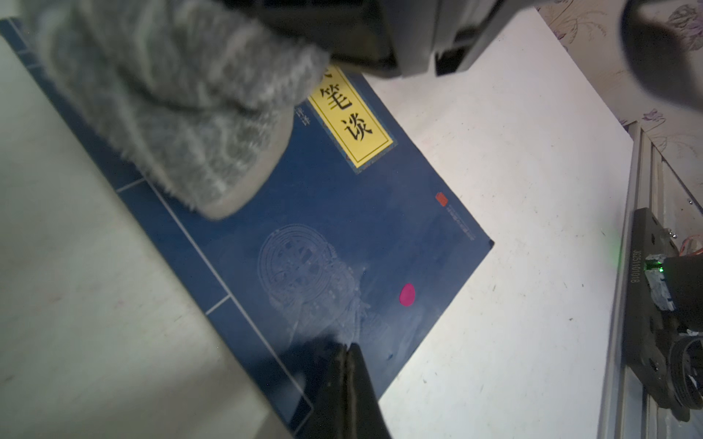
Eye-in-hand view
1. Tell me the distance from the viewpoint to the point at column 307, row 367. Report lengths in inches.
3.9 inches.
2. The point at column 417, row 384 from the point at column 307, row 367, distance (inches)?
2.2 inches.
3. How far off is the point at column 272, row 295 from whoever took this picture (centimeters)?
10.1 centimeters.
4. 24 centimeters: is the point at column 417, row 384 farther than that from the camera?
No.
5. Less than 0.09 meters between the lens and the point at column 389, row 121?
No.
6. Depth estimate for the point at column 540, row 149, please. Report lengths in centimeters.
23.0 centimeters.
